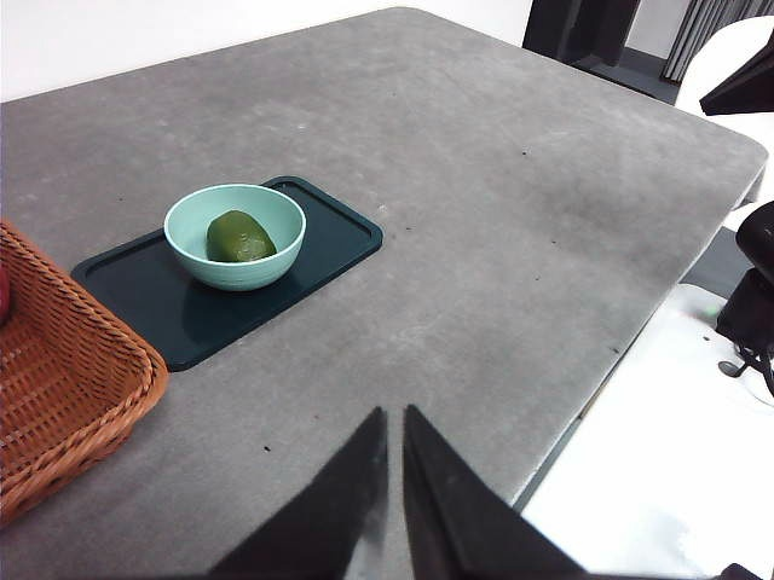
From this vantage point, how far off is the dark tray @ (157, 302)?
48.8 cm

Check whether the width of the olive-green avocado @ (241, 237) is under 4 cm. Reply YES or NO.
NO

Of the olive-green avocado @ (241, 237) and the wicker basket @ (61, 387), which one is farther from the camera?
The olive-green avocado

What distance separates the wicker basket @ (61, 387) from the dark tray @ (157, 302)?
10.9 cm

